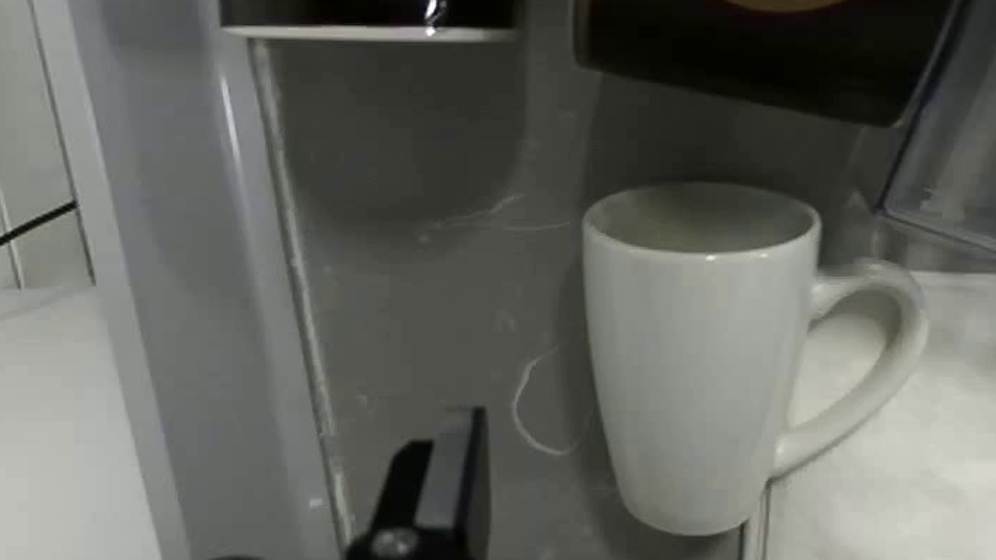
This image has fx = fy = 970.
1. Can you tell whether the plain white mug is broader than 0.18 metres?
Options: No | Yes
No
